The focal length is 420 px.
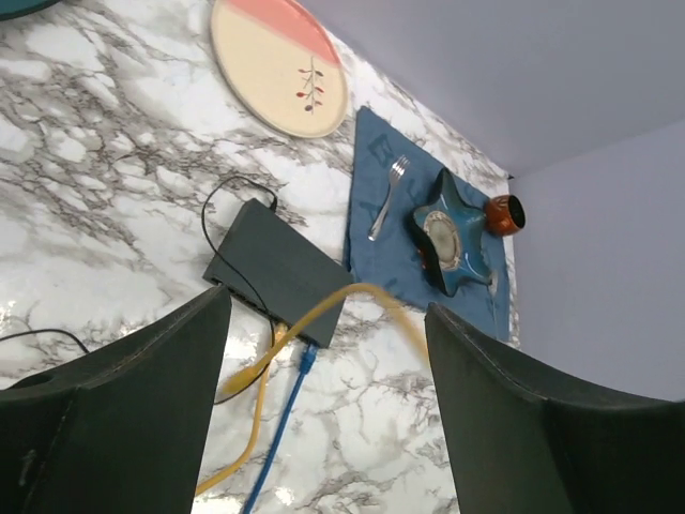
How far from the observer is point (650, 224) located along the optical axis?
2.533 ft

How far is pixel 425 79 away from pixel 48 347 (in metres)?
0.67

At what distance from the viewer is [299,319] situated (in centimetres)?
45.5

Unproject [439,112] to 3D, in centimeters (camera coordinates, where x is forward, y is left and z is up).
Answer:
(80.7, -18.2, 28.8)

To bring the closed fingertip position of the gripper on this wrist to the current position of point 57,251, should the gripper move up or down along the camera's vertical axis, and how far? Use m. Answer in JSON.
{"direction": "up", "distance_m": 0.028}

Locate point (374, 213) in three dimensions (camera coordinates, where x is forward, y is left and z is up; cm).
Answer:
(60.3, -4.1, 7.0)

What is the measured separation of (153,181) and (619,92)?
77.4 cm

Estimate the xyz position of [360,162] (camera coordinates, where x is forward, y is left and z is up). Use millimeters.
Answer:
(608, -22, 145)

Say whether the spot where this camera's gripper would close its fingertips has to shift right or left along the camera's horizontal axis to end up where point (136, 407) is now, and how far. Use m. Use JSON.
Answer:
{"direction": "left", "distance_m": 0.036}

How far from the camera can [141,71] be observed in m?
0.42

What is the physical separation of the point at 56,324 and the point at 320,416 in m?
0.28

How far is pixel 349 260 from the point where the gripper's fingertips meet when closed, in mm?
402

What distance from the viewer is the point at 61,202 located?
345mm

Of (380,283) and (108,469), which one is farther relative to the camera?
(380,283)

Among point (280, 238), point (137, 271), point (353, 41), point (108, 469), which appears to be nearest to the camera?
point (108, 469)

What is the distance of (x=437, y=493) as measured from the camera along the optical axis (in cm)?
58.4

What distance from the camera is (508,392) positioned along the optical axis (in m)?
0.08

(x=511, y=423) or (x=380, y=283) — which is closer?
(x=511, y=423)

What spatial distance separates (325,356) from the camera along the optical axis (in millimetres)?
500

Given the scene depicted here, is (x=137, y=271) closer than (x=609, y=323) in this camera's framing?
Yes

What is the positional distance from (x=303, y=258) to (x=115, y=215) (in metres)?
0.19

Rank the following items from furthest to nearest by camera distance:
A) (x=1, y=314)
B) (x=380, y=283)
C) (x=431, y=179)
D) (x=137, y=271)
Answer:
(x=431, y=179) > (x=380, y=283) > (x=137, y=271) > (x=1, y=314)

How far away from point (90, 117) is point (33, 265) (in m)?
0.14

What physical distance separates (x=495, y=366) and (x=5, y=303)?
0.36 meters

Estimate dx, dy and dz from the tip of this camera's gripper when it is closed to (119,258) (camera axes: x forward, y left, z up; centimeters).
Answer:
(21.7, 19.3, 2.2)

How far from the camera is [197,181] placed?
1.422 ft

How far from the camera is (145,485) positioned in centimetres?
8.8
